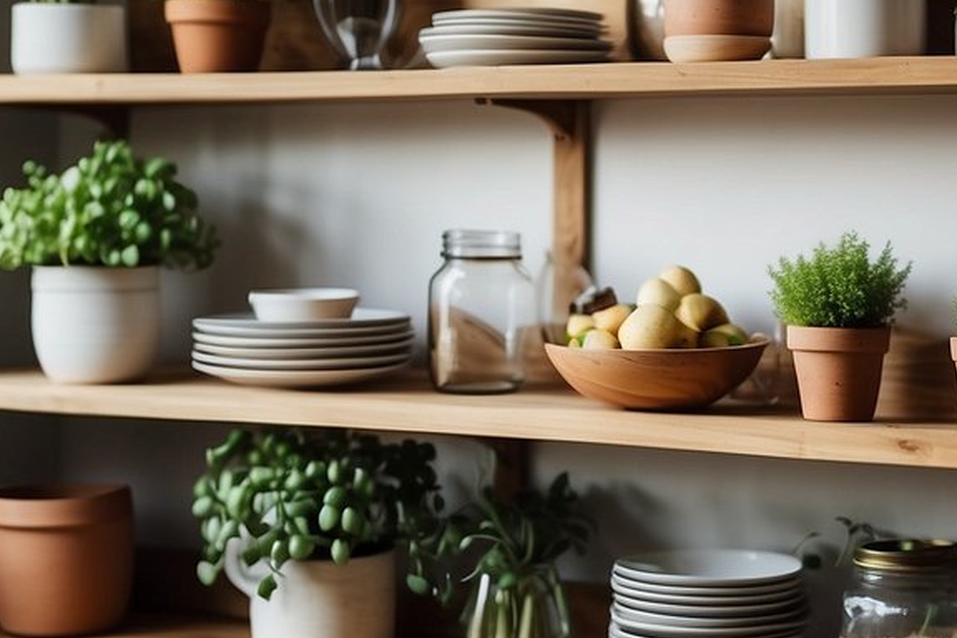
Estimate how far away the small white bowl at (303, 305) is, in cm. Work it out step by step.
Endpoints: (249, 305), (358, 303)
Actual size ≈ 15.0 cm
Size in pixels = sqrt((358 - 249)^2 + (305 - 303)^2) = 109 px
Focal length ≈ 1670 px
Depth = focal length * actual size / size in pixels = 1670 * 15.0 / 109 = 229.8 cm
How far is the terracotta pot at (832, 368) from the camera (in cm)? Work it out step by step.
Endpoints: (785, 343), (890, 343)
Actual size ≈ 12.5 cm
Size in pixels = 890 - 785 = 105 px
Depth = focal length * actual size / size in pixels = 1670 * 12.5 / 105 = 198.8 cm
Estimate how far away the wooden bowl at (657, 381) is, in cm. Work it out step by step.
Endpoints: (544, 350), (768, 346)
Actual size ≈ 27.4 cm
Size in pixels = sqrt((768 - 544)^2 + (350 - 346)^2) = 224 px
Depth = focal length * actual size / size in pixels = 1670 * 27.4 / 224 = 204.3 cm
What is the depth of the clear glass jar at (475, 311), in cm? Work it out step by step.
Endpoints: (481, 229), (481, 393)
Actual size ≈ 22.2 cm
Size in pixels = 393 - 229 = 164 px
Depth = focal length * actual size / size in pixels = 1670 * 22.2 / 164 = 226.1 cm
